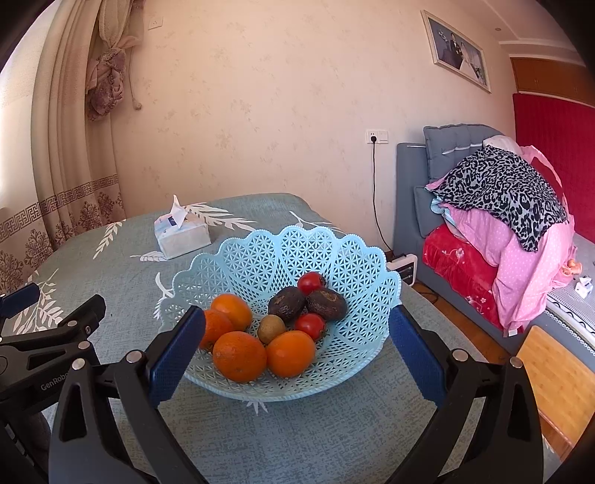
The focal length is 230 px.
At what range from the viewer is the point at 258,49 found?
2.899 ft

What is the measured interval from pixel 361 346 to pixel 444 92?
6.786 feet

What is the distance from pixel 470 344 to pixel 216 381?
0.218 meters

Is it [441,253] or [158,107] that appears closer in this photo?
[158,107]

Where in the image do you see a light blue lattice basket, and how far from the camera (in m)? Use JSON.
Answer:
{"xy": [335, 257], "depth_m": 0.259}

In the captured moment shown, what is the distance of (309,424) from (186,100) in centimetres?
128.7

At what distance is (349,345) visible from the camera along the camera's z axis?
0.173 meters

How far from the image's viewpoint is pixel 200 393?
0.148m

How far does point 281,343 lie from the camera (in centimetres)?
15.8

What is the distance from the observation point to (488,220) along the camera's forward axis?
32.31 inches

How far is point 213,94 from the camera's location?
934 mm

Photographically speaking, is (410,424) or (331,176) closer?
(410,424)

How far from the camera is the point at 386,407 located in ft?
0.404

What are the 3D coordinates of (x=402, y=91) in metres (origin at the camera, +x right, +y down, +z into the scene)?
(0.737, -1.046, 1.182)

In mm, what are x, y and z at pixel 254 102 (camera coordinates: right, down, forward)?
(-207, -734, 1013)

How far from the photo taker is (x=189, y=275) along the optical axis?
22.8 cm

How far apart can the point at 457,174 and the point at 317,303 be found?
1.431 metres

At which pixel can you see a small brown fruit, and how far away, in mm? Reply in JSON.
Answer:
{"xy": [272, 328], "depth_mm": 181}

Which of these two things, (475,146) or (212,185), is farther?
(475,146)
